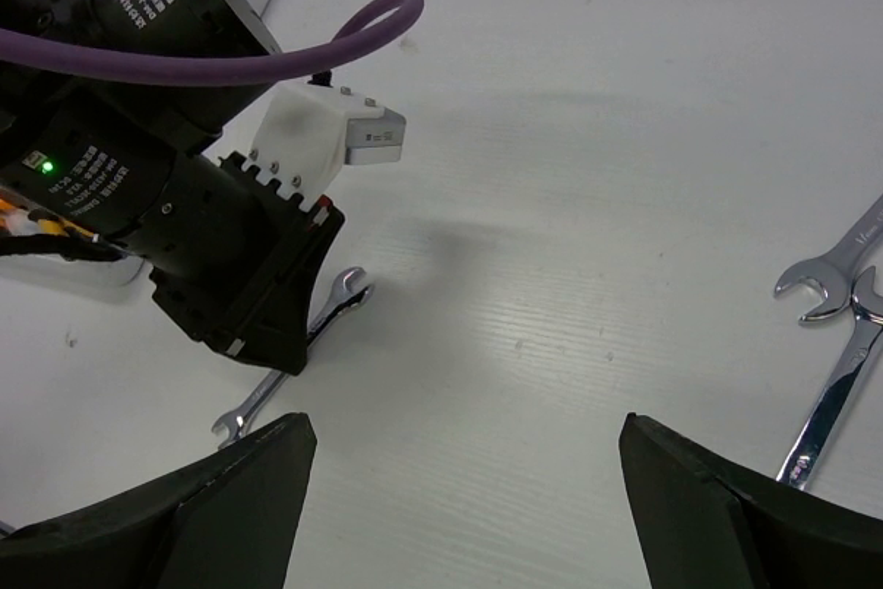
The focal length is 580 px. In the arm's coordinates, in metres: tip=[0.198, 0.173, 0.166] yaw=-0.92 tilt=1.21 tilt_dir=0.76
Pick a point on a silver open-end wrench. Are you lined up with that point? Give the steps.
Silver open-end wrench: pixel (829, 272)
Spot straight below the gripper: (562, 491)
Gap right in the picture ≈ 0.145 m
Gap up in the picture ≈ 0.102 m
Picture right, in the arm's axes = (cos(yaw), sin(yaw)) = (cos(-0.92), sin(-0.92)) = (0.606, -0.796)
Picture up, in the arm's axes = (-sin(yaw), cos(yaw)) = (0.796, 0.606)
Move = gap right × picture right + gap up × picture up = 0.145 × (0.606, -0.796) + 0.102 × (0.796, 0.606) = (0.169, -0.054) m
Target = tip + move = (0.198, 0.173) + (0.169, -0.054) = (0.367, 0.119) m
Distance to move = √(0.169² + (-0.054)²) = 0.177 m
Lined up (within 0.02 m)? 0.177 ≥ 0.02, so no
